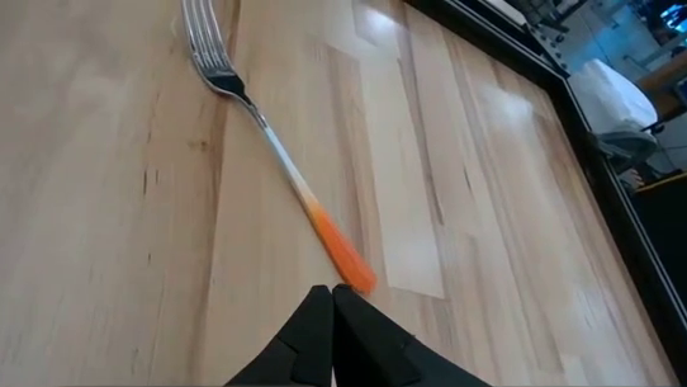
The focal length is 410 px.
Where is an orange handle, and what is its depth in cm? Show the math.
Position in the image: (356, 273)
Edges: (309, 214), (370, 290)
Span in the image = √((370 − 309)² + (290 − 214)²) = 97 px
Actual span ≈ 4.8 cm
Depth = focal length × actual span / span in the image = 410 × 4.8 / 97 = 20.3 cm
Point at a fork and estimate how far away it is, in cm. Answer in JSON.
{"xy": [211, 56], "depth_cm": 22.1}
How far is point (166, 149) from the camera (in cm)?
18.1
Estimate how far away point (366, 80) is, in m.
0.29
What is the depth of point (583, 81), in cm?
179.8
